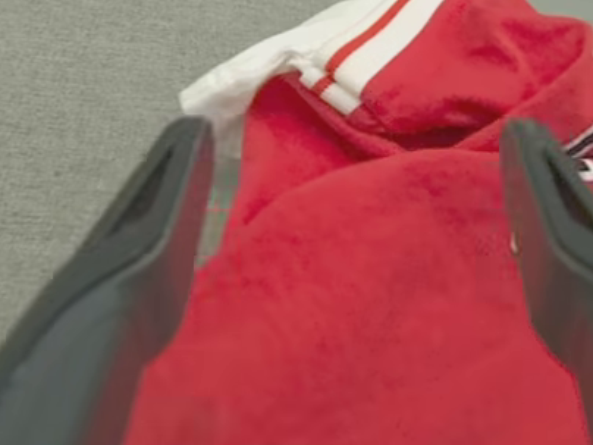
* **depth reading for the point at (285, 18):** 328 mm.
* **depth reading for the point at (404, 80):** 201 mm.
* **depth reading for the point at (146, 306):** 81 mm.
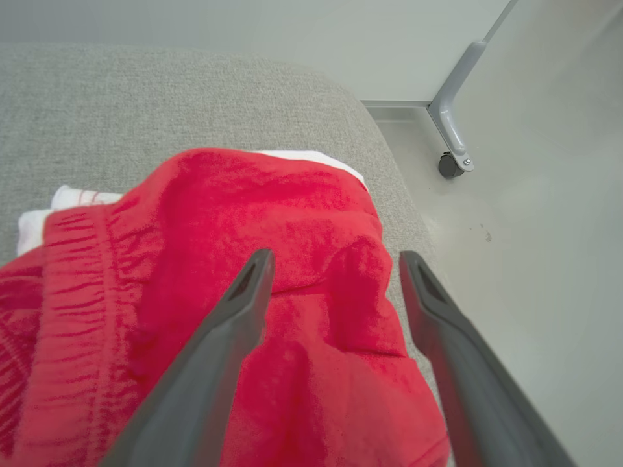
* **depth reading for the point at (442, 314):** 79 mm.
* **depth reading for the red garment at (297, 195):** 148 mm.
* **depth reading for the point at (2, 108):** 174 mm.
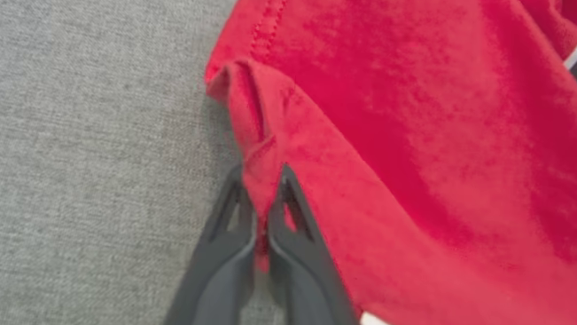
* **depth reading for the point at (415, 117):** 145 mm.
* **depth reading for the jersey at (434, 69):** 144 mm.
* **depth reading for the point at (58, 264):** 108 mm.
